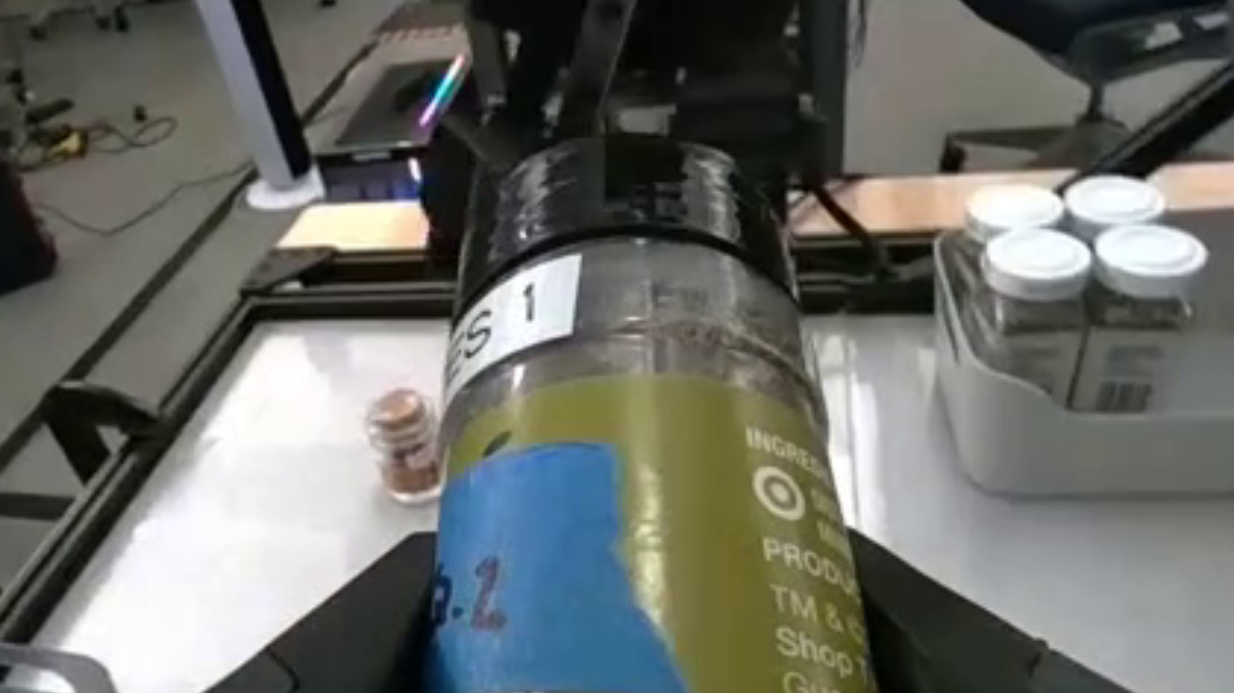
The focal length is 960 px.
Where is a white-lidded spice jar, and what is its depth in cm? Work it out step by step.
Position in the image: (1153, 259)
Edges: (1089, 313), (1185, 328)
Apparent size = √((1185 − 1089)² + (328 − 313)²) = 97 px
Physical size ≈ 4.2 cm
Depth = focal length × physical size ÷ apparent size = 960 × 4.2 ÷ 97 = 41.6 cm
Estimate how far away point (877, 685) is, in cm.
8.1
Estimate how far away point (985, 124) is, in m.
2.465
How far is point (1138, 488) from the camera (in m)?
0.451
